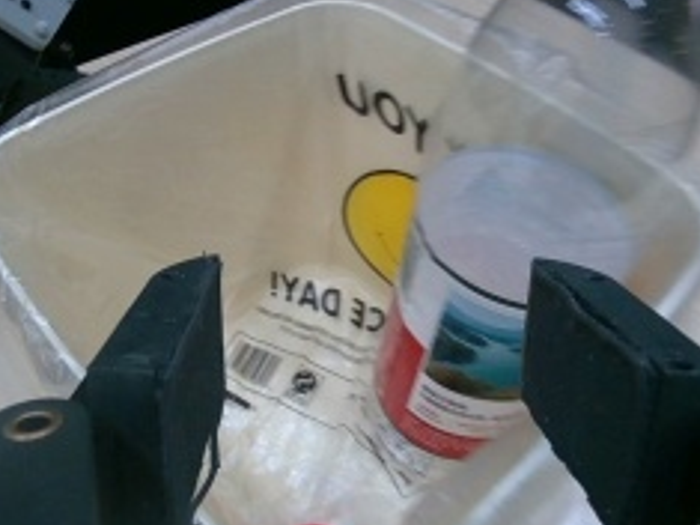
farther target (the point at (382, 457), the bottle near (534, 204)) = The point at (382, 457)
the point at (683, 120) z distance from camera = 0.144 m
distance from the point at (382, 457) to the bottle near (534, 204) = 0.149 m
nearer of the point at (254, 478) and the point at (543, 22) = The point at (543, 22)
